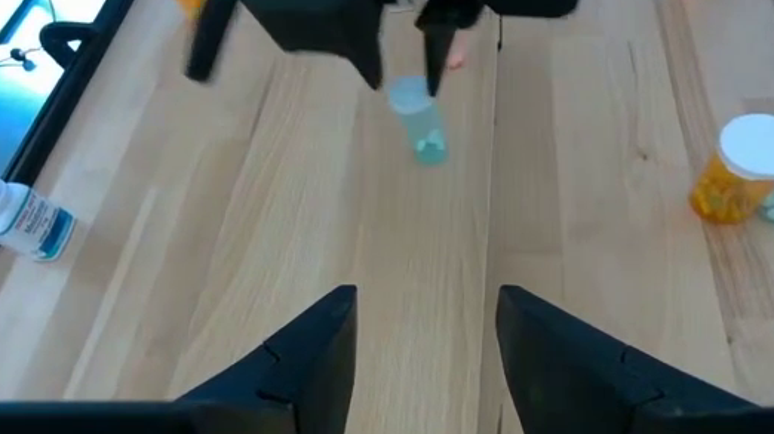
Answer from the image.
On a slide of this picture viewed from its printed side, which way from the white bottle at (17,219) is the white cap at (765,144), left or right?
right

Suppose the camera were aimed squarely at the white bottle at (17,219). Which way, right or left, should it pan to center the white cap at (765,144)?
right

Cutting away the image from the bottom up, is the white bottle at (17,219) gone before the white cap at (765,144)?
yes

